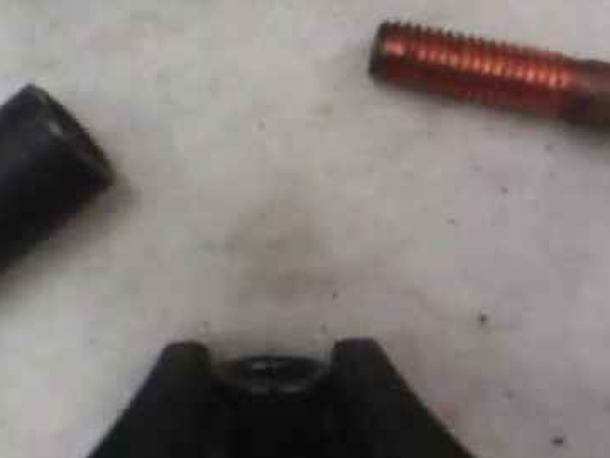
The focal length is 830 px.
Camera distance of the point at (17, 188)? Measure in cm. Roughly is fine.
10 centimetres
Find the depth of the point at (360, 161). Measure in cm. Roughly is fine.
11 centimetres
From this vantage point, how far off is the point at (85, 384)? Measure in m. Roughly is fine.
0.11 metres
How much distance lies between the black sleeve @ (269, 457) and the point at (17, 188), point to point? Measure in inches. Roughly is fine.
2 inches
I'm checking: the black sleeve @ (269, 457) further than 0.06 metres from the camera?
yes
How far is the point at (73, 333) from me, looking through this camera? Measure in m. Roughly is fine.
0.11 metres
